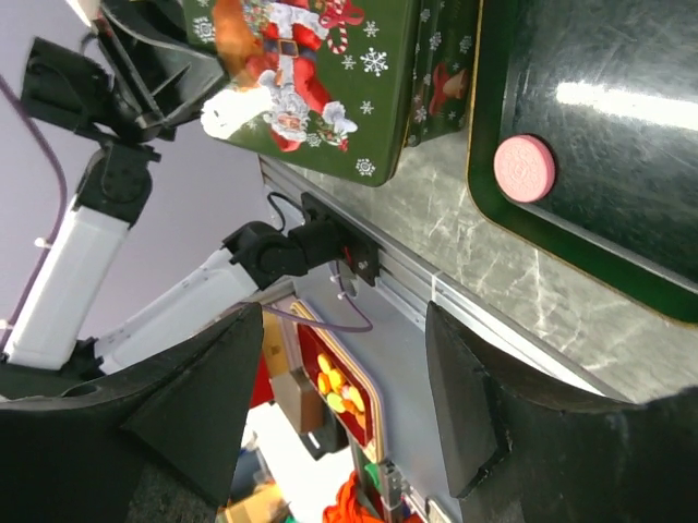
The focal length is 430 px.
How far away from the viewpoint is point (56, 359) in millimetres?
445

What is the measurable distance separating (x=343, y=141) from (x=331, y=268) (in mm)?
395

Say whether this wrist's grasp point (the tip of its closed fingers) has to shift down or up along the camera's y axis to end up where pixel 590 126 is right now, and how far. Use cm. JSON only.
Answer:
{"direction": "up", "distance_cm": 9.4}

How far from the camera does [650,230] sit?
0.233 m

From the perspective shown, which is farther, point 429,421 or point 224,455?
point 429,421

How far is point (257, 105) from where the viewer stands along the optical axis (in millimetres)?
328

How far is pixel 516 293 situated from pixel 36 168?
2.190 ft

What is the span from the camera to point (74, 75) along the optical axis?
37.4 centimetres

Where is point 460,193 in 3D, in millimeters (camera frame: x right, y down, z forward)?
(87, -56, 363)

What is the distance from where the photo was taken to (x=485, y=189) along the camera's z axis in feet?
1.035

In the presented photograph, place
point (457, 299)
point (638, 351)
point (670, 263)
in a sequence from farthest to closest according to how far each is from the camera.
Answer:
point (457, 299)
point (638, 351)
point (670, 263)

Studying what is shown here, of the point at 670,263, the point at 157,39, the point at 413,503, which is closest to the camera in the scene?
the point at 670,263

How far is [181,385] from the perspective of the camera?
0.081 metres

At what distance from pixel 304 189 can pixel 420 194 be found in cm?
29.7

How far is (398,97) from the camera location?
27.5 centimetres

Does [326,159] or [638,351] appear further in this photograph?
[326,159]

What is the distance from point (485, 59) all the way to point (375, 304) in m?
0.383

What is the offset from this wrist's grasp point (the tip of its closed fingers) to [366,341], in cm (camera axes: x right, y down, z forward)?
(2.0, 11.2, 53.3)

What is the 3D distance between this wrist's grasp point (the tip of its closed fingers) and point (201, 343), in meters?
0.057

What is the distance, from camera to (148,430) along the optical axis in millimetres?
69

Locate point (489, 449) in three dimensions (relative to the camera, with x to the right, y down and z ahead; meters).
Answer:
(0.023, 0.033, 0.074)

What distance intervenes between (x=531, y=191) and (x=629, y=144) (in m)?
0.066

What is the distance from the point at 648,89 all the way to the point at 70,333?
53.0 cm

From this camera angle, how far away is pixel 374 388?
2.270ft

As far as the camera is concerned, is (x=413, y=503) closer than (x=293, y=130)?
No

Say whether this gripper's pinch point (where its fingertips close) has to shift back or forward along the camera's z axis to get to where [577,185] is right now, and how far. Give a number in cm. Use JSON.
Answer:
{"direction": "forward", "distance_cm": 11.2}

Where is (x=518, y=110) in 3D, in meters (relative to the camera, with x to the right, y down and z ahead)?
(0.105, -0.097, 0.277)
